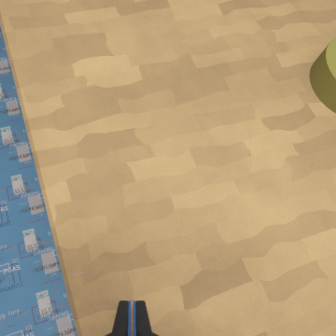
(1) Which one is less deep in the scene, point (310,305) or point (35,287)?
Solution: point (310,305)
(2) Between point (228,316) and point (229,80), which is further from where the shot was taken?
Solution: point (229,80)
(3) From the camera, how far is point (329,228)? A rough figure will do.
Solution: 210 millimetres
(4) Estimate the camera's range to point (232,261). A rough figure will do.
Solution: 190 millimetres
(5) Point (238,216) — depth? A rough figure will do.
Solution: 202 millimetres
(6) Roughly how far is point (310,305) from point (229,80) in the actual scene? A rough figure will do.
Solution: 138 millimetres
